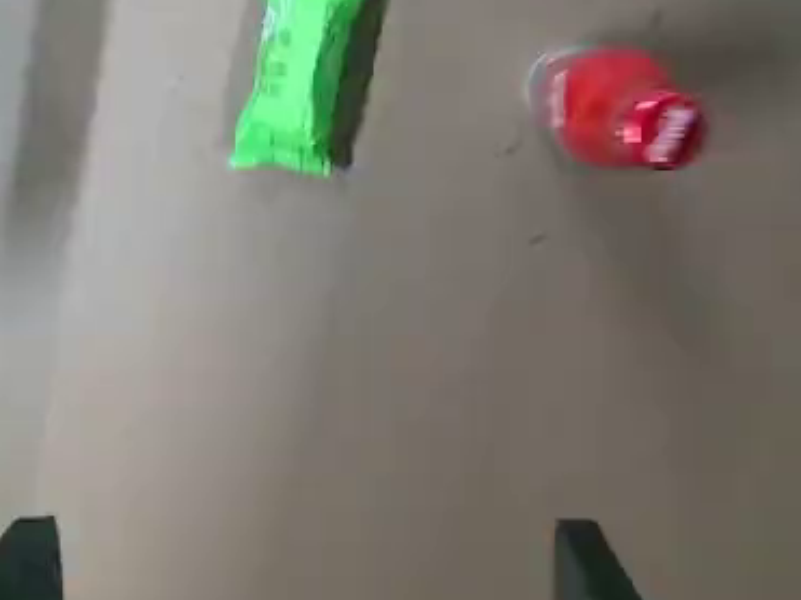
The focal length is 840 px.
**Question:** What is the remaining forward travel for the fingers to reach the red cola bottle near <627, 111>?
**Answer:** I'd say 6.0 in.

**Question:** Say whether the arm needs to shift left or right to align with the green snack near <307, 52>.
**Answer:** Confirmed: left.

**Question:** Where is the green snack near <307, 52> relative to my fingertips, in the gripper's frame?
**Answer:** It's 0.8 in to the left, 4.5 in up and 11.3 in forward in the gripper's frame.

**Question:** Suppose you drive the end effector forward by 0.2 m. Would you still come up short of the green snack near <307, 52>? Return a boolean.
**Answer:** true

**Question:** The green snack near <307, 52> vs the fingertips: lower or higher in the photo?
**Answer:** The green snack near <307, 52> is higher in the photo.

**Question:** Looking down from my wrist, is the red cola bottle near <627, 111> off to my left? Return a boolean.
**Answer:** false

